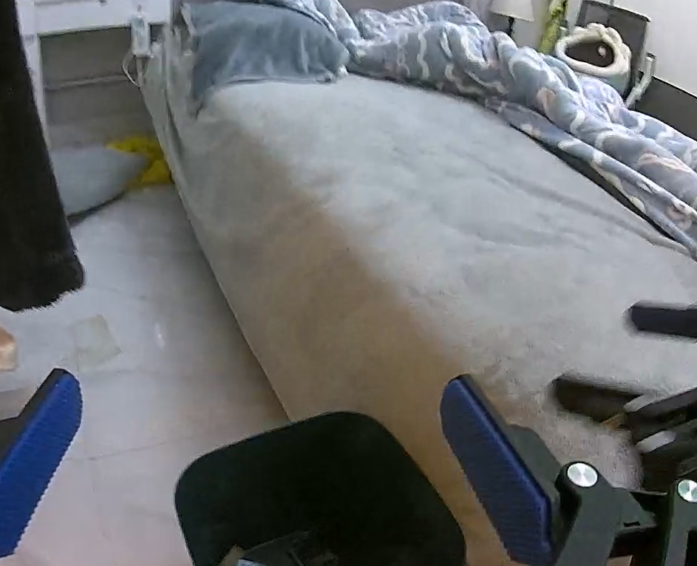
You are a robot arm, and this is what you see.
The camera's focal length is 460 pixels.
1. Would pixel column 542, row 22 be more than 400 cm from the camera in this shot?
no
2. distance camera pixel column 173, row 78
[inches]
43.7 in
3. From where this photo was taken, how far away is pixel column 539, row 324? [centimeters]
36.1 cm
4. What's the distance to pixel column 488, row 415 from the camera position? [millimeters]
98 mm
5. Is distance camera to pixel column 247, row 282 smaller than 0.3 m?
no
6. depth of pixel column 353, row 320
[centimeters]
47.9 cm
